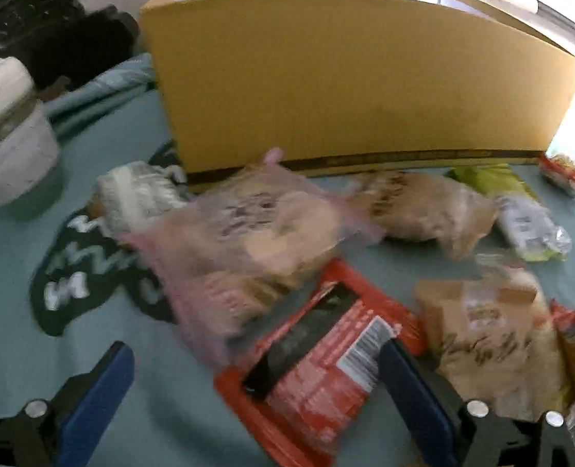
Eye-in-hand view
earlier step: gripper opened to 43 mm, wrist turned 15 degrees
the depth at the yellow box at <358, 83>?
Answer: 16.9 cm
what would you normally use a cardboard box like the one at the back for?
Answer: storing or carrying things
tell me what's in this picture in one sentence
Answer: a gripper with two dark fingers is reaching toward a red packet among several wrapped packets on a blue-green cloth, with a big cardboard box behind them.
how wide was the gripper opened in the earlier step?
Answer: 43 mm
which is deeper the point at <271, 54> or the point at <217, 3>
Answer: the point at <271, 54>
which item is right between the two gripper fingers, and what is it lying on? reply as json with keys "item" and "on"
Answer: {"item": "red packet", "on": "blue-green cloth"}
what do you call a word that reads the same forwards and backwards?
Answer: a palindrome
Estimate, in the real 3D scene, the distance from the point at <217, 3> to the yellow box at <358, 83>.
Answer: 9.0 cm
